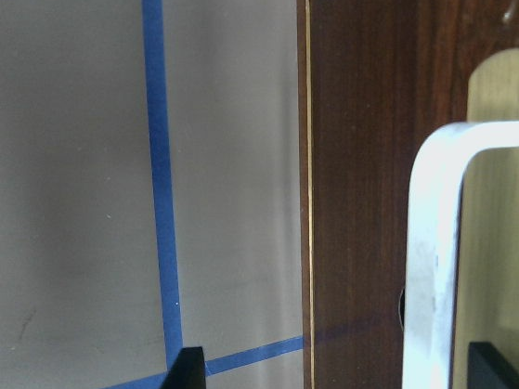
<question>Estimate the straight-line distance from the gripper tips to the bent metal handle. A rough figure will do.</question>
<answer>9 centimetres.</answer>
